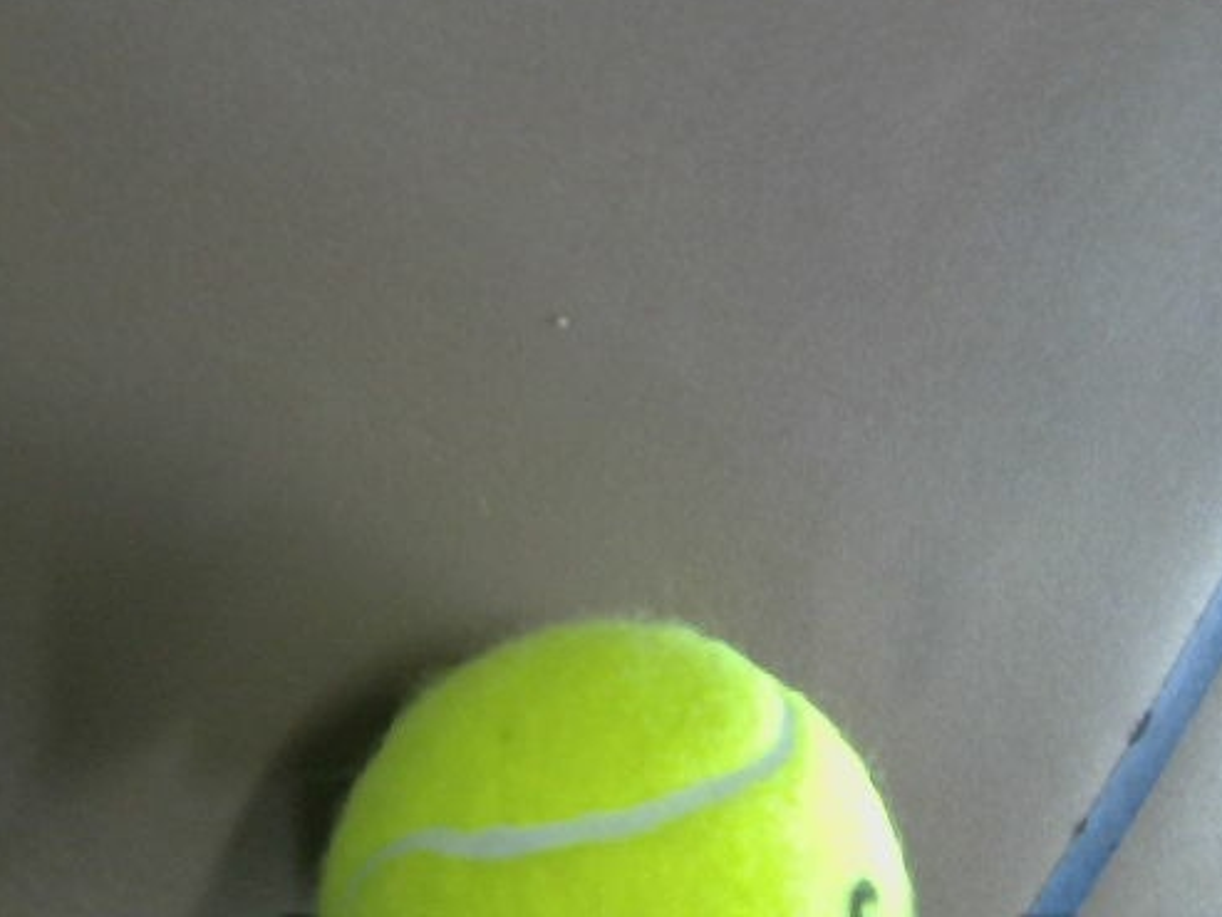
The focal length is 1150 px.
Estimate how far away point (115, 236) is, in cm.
13.7
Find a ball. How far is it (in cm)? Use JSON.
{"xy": [606, 767], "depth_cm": 11.4}
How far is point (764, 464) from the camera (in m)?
0.168
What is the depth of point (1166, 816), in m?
0.202
